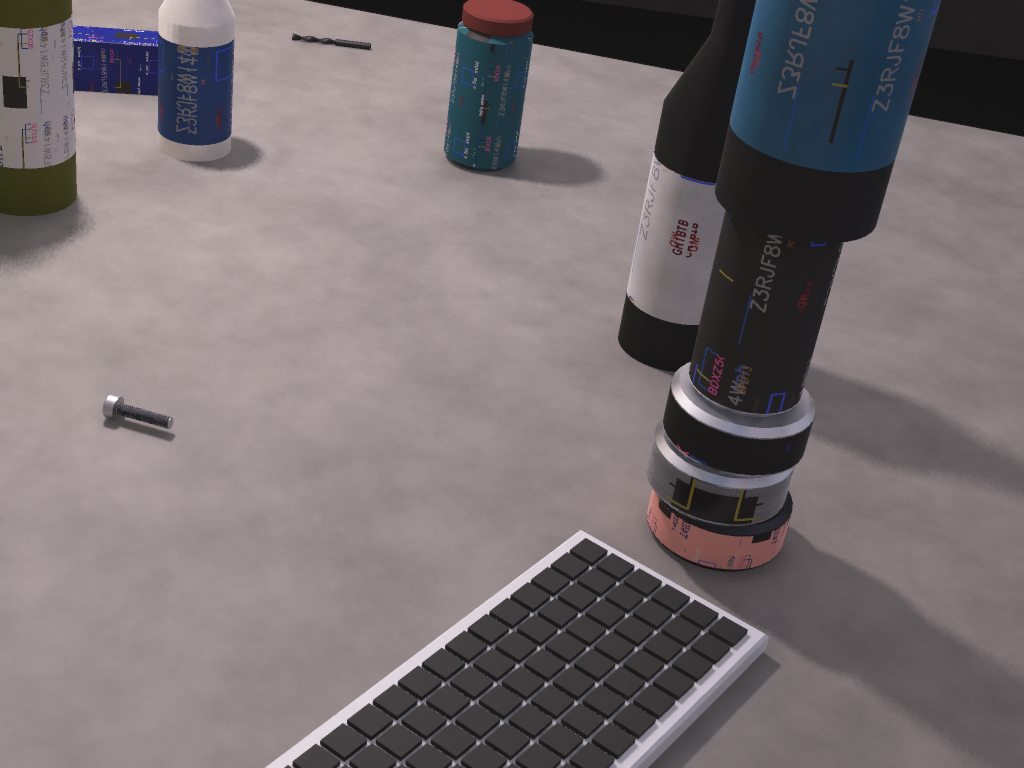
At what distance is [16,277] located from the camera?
3.574 ft

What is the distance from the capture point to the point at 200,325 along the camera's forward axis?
106.7 cm

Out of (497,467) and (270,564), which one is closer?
(270,564)

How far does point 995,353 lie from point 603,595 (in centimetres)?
48.4

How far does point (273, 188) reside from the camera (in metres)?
1.262

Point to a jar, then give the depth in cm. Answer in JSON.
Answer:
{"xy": [488, 84], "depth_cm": 129.3}

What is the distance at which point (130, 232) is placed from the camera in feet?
3.829

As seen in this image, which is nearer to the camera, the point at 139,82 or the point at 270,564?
the point at 270,564

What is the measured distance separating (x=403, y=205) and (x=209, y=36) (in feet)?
0.678

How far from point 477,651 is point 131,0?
3.374 feet

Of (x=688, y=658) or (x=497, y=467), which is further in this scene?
(x=497, y=467)

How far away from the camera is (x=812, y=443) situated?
41.00 inches

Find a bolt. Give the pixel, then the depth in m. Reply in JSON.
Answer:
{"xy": [139, 414], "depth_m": 0.951}

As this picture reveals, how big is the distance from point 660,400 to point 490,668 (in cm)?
32.6

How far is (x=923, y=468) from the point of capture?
103.3 cm

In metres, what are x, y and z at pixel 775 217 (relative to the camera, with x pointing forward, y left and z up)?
(0.778, -0.135, 0.085)

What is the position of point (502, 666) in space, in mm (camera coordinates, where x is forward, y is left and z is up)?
(792, 5, -147)

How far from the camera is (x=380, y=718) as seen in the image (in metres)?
0.750

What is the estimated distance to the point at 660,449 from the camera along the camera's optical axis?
892 mm
